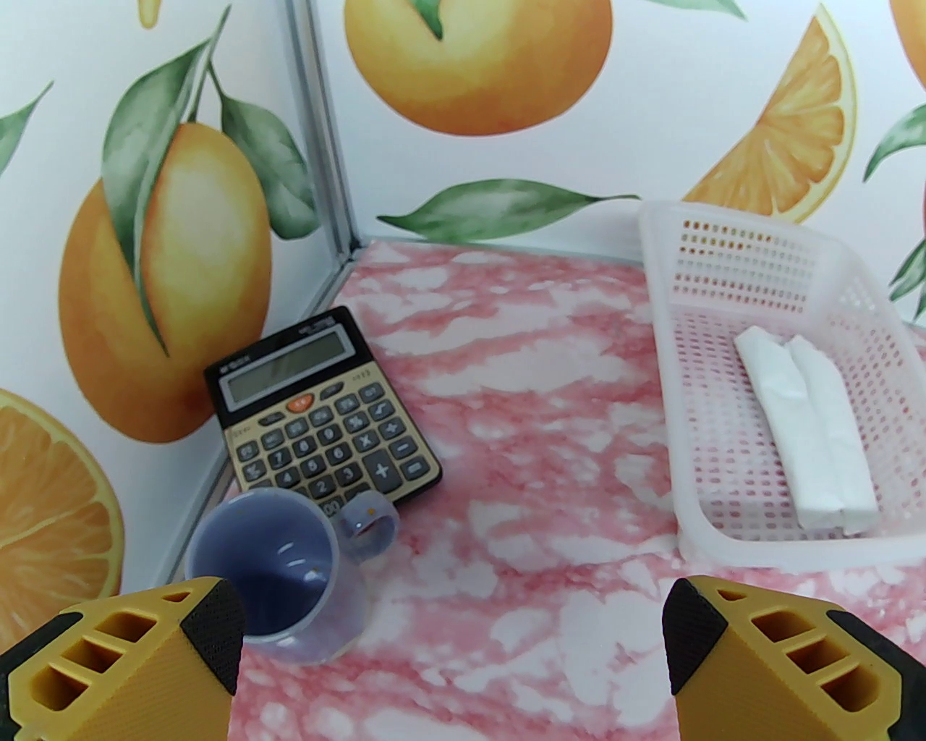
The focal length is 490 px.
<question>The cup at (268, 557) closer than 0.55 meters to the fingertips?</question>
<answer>yes</answer>
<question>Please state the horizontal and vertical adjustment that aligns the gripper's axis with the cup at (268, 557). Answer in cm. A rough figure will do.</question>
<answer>left: 10; down: 15</answer>
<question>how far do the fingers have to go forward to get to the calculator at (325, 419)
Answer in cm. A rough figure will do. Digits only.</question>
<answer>26</answer>
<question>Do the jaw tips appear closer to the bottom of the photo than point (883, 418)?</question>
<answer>yes</answer>
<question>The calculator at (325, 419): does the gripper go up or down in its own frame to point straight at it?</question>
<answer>down</answer>
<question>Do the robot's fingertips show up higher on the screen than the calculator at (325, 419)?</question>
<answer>no</answer>
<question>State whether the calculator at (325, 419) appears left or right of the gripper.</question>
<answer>left</answer>
